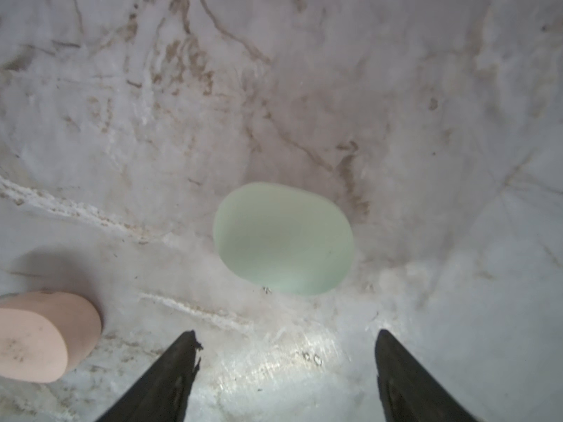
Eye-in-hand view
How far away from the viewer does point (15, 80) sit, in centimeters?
About 13.1 cm from the camera.

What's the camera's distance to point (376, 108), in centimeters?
10.5 cm from the camera.

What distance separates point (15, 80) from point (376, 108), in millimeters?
Estimated: 191 mm.

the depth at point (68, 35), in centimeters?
12.2 cm or so.

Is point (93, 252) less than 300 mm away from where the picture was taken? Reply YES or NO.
YES

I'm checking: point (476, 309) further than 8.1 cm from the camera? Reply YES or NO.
YES

